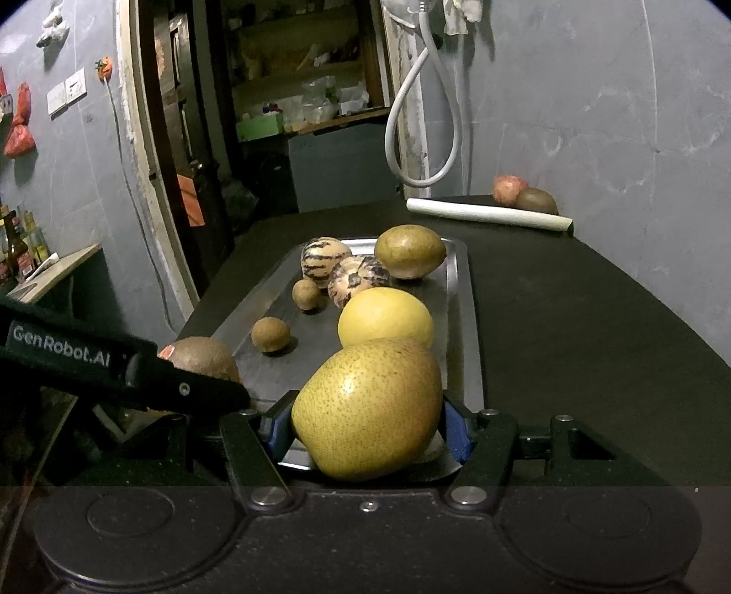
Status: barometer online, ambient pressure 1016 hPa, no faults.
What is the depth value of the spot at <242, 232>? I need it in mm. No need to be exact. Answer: ~1689 millimeters.
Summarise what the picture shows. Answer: A gripper holds a speckled yellow-green fruit in front of a metal tray of assorted fruits on a dark table in a grey-walled room.
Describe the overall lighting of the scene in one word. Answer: Dim
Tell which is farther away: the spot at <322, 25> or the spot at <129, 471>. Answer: The spot at <322, 25>.
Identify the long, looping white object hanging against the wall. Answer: It is a flexible hose.
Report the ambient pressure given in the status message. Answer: 1016 hPa
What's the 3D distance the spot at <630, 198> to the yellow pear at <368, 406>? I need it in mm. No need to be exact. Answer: ~364 millimeters.
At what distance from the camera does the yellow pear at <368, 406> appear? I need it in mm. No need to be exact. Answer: ~104 millimeters.
